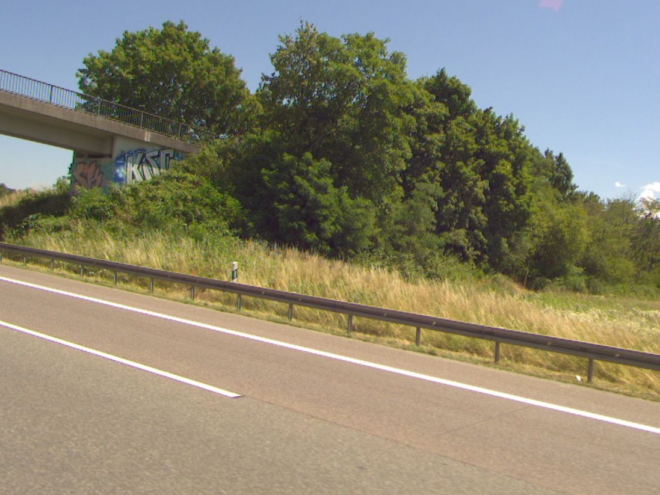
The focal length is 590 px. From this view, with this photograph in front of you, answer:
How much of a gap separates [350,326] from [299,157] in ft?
61.1

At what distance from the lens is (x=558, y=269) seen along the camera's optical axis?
5044cm

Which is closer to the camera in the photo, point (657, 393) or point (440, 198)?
point (657, 393)

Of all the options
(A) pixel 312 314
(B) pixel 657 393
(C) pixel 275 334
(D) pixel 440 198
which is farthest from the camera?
(D) pixel 440 198

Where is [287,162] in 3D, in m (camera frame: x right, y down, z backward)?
(-2.08, -4.19, -31.20)

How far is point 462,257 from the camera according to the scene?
43256mm

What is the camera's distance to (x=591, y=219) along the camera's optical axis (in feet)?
196

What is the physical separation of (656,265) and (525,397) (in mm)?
77579

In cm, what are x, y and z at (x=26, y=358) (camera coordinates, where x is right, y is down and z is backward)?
(-352, 126, -732)

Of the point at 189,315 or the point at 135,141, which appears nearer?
the point at 189,315

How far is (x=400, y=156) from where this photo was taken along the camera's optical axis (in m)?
33.8

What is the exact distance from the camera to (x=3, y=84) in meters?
30.6

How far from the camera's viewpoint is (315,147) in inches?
1298

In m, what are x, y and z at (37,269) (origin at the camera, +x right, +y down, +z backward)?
(-11.33, 0.85, -24.51)

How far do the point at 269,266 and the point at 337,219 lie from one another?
11.4 m

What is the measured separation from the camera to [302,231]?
31161mm

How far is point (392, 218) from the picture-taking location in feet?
116

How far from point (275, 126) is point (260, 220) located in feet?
23.7

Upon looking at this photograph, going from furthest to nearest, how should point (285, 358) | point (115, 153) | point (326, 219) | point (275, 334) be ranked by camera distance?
point (115, 153)
point (326, 219)
point (275, 334)
point (285, 358)

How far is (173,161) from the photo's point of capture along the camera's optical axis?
34534mm

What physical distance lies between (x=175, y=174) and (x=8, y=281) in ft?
57.3

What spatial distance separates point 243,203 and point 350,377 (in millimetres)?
25258

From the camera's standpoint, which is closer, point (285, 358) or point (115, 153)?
point (285, 358)
